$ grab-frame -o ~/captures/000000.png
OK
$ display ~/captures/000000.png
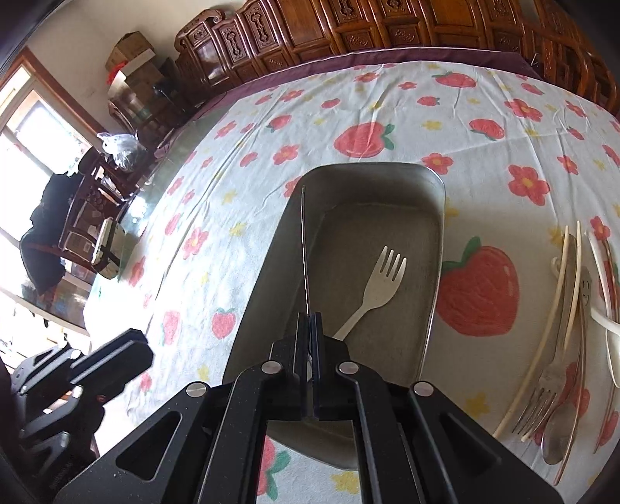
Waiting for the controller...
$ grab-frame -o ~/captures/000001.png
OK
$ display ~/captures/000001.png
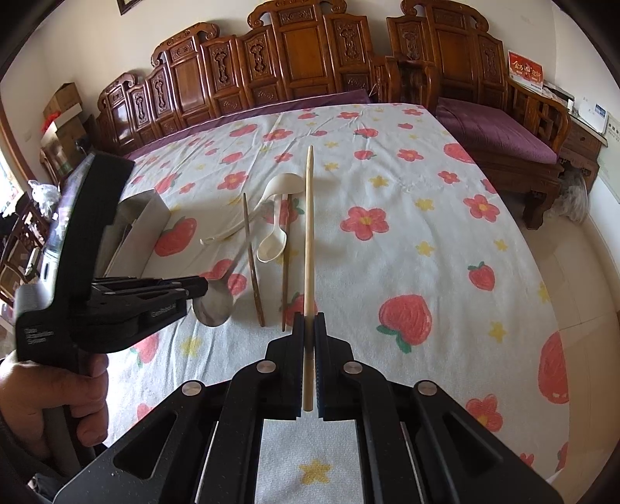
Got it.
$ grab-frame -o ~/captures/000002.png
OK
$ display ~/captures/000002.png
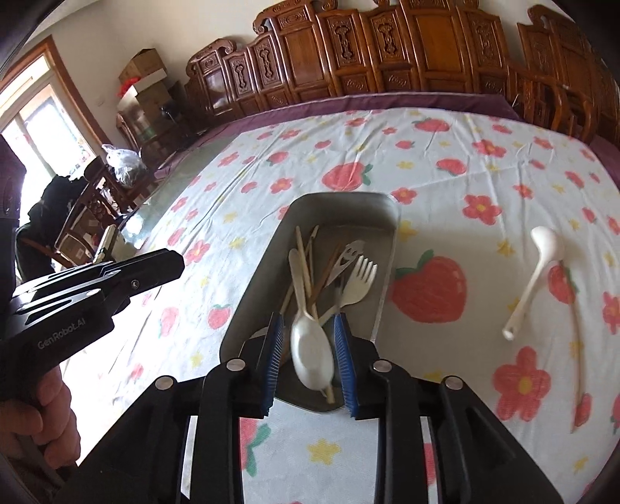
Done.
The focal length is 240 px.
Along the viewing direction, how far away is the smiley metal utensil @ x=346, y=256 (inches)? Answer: 9.4
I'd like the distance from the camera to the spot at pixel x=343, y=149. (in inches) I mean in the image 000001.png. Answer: 15.1
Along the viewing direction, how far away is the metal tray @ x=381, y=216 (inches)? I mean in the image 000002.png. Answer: 9.9
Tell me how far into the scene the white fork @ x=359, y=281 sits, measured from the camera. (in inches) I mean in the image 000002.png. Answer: 8.9
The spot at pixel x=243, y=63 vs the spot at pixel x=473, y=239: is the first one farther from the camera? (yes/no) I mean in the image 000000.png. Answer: yes
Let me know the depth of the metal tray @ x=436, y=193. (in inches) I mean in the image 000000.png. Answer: 6.2
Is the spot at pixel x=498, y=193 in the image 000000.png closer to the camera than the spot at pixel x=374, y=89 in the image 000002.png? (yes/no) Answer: yes
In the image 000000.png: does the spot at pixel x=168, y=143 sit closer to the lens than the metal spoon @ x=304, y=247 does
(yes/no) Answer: no
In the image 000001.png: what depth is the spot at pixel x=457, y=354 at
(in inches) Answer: 6.4
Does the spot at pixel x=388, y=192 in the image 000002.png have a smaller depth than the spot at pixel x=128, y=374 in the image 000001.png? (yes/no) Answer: no
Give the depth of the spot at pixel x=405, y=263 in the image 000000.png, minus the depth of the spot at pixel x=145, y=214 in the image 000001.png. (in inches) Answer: -4.4
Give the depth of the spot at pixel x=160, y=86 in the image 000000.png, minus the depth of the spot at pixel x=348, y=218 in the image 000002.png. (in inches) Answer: 29.6
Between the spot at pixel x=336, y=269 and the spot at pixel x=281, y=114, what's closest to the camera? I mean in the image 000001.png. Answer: spot at pixel x=336, y=269
